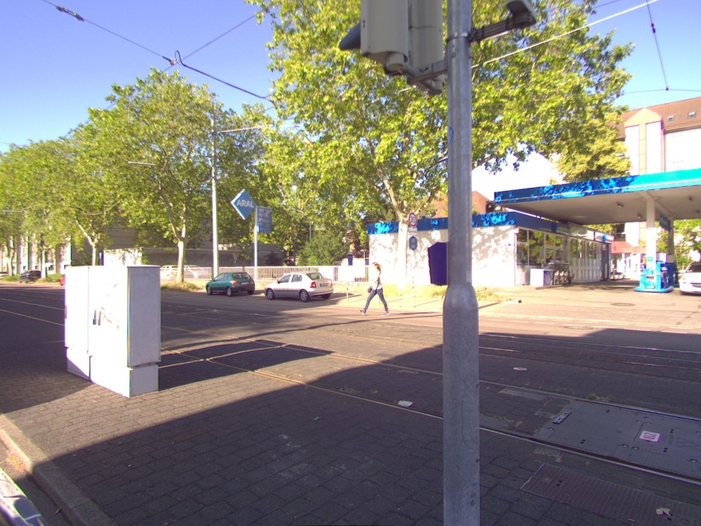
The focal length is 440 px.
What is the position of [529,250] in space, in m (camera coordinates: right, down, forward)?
(10.01, -0.66, 24.59)

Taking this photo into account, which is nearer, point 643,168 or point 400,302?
point 400,302

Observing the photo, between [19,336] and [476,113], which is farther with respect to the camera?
[19,336]

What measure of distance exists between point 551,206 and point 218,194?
25.3 m

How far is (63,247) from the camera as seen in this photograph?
53039 millimetres

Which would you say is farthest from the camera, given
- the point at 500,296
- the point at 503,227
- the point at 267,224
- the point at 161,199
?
the point at 161,199

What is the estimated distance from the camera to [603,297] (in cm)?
1804

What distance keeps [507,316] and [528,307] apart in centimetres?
190

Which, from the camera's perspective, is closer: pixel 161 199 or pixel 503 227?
pixel 503 227

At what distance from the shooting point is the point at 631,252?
158 ft

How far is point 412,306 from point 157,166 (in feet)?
71.1

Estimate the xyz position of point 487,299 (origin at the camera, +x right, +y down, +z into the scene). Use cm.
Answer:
(566, 148, 1820)

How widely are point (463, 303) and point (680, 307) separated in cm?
724

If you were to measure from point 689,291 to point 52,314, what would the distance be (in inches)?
979

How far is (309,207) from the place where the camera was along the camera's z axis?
59.1 meters

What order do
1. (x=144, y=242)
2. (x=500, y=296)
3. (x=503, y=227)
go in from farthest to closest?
(x=144, y=242) > (x=503, y=227) > (x=500, y=296)

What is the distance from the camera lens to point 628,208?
84.6ft

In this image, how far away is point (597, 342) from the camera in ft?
25.9

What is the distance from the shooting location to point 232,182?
3847cm

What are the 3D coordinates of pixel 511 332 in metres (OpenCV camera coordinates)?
(3.39, 1.44, 9.28)

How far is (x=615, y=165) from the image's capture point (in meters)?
48.2

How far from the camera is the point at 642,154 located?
50.0m

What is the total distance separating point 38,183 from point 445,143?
52.3 metres
